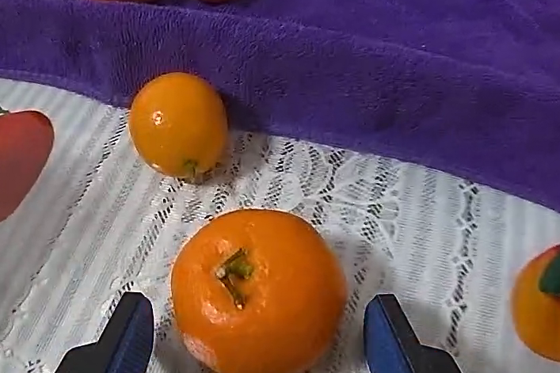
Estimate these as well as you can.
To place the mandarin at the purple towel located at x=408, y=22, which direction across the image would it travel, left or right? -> right
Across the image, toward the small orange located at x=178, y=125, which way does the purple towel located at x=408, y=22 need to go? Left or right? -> left
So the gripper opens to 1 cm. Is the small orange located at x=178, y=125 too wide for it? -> yes
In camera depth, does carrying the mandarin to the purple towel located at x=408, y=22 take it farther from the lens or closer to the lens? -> farther
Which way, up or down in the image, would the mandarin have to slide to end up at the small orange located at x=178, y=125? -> up
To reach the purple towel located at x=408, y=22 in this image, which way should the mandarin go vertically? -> up
